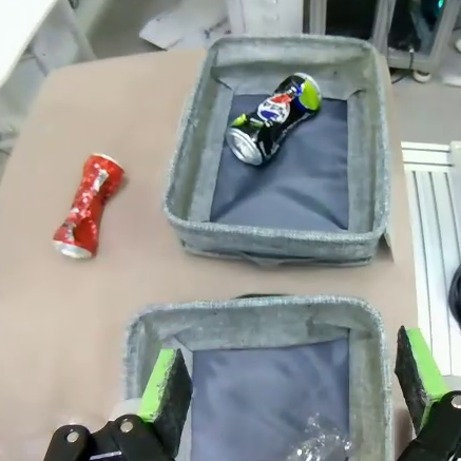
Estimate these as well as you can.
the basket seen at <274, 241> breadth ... 22.3 cm.
